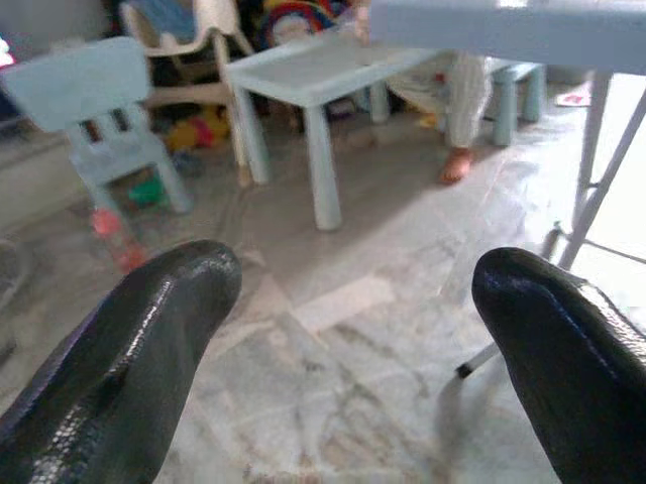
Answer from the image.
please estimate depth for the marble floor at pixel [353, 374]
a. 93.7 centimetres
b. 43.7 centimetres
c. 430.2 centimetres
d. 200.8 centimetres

a.

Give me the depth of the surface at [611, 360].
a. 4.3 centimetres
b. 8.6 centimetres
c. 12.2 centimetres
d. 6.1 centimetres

d.

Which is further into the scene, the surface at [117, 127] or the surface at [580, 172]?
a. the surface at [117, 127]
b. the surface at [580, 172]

a.

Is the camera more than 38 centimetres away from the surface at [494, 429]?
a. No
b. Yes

b.

